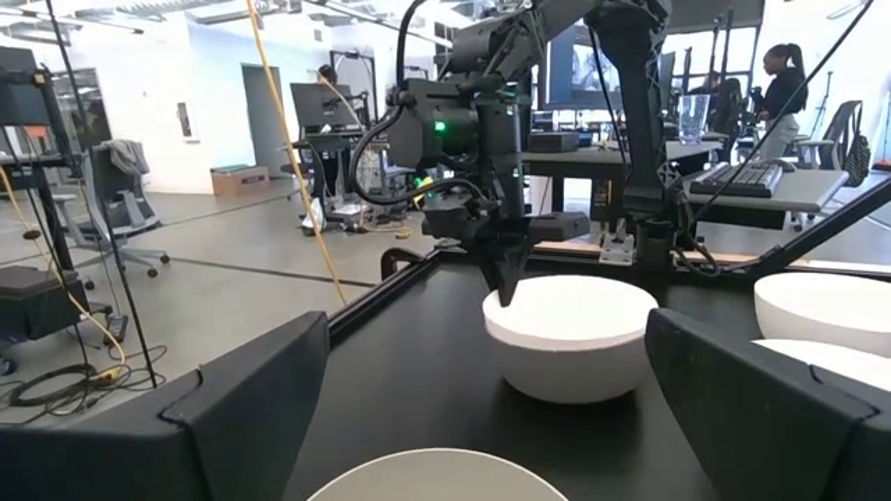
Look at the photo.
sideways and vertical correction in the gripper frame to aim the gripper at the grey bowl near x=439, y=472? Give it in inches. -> 0.6in to the left, 6.4in down
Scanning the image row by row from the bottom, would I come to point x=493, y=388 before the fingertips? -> yes
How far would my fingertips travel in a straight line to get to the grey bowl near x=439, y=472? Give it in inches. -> approx. 7.8in
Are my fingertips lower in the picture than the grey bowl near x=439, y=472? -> no
